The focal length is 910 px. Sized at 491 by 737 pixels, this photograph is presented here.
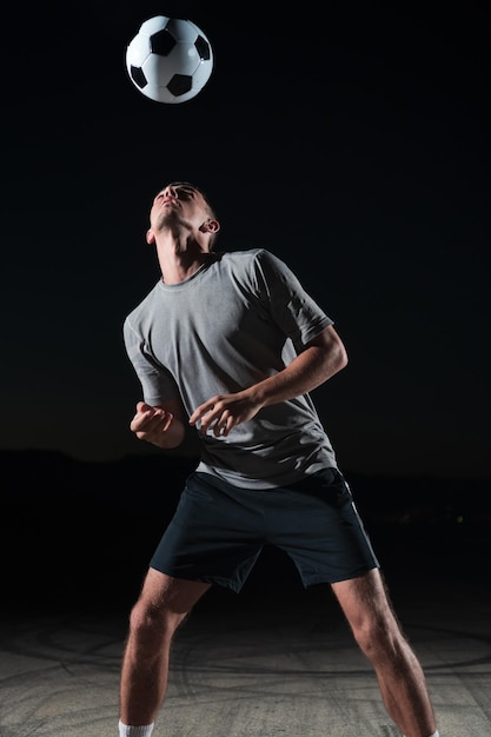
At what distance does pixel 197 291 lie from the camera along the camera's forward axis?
3.68 meters

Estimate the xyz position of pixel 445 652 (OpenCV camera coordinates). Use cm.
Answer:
(141, 201, 645)

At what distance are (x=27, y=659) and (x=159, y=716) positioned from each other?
6.06 ft

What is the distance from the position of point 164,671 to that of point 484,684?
262 centimetres

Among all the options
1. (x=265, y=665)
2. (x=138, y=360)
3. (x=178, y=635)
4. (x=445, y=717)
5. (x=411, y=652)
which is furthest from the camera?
(x=178, y=635)

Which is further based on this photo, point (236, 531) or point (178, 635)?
point (178, 635)

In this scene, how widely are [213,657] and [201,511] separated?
303 cm

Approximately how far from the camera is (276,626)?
7785 mm

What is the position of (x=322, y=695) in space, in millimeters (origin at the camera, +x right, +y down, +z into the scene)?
(431, 1840, 5145)

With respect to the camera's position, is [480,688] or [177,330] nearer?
[177,330]

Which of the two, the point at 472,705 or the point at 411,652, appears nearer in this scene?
the point at 411,652

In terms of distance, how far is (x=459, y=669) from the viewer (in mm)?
5863

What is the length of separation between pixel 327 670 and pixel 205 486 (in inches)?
106

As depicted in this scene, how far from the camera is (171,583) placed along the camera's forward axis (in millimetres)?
3523

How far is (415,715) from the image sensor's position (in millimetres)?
3281

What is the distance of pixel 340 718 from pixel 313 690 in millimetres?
609

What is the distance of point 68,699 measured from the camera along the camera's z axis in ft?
16.6

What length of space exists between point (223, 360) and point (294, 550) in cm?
79

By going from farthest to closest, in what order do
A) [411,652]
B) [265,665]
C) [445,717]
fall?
[265,665], [445,717], [411,652]

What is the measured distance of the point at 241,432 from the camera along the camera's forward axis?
11.9ft

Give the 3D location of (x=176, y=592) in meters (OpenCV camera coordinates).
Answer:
(-0.27, 0.87, 3.53)

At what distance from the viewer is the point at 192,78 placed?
5.01 metres

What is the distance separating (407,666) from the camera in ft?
10.8
